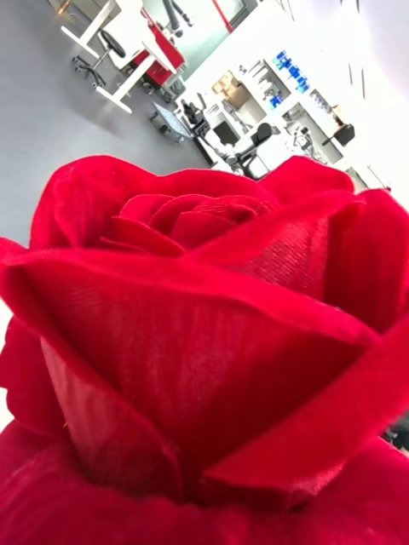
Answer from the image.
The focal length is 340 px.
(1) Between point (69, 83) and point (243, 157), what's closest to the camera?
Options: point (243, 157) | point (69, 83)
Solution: point (243, 157)
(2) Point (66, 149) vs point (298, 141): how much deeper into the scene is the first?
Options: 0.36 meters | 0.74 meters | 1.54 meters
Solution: 0.36 meters
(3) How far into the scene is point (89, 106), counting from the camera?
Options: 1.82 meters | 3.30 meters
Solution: 3.30 meters
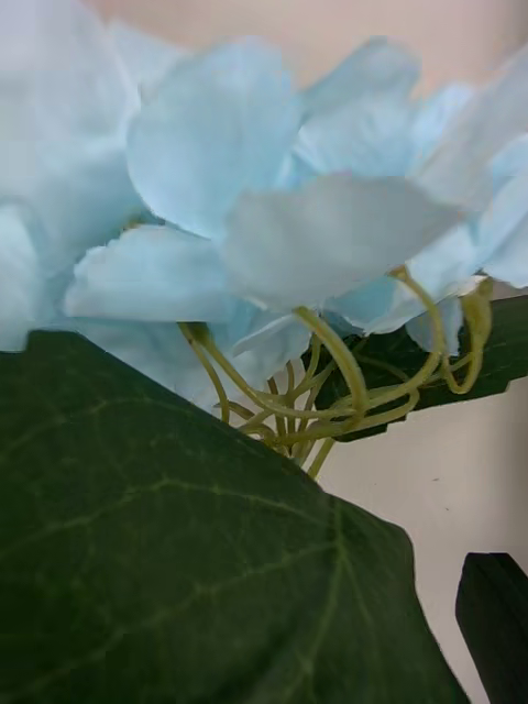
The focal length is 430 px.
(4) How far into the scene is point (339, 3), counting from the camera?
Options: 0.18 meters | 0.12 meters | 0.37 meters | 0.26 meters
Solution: 0.12 meters
